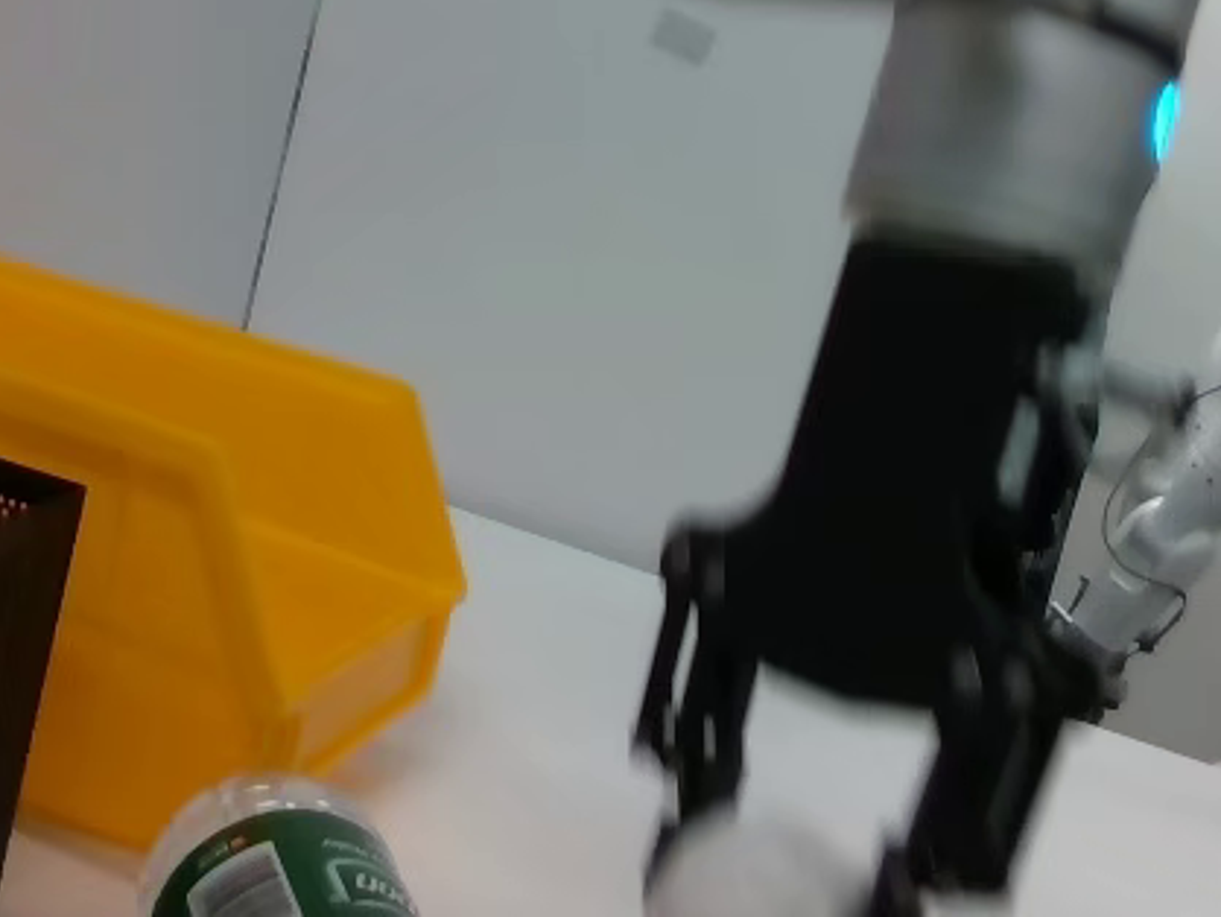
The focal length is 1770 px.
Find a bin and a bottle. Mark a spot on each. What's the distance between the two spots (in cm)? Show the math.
Bin: pixel (278, 553), depth ≈ 59.3 cm
Bottle: pixel (267, 845), depth ≈ 38.9 cm
Offset across the image ≈ 3.2 cm
Depth offset = 59.3 - 38.9 = 20.4 cm
Distance = √(offset across the image² + depth offset²) = √(3.2² + 20.4²) = 20.6 cm
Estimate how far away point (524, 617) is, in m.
0.771
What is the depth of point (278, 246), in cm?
96.0
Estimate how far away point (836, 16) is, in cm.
86.5
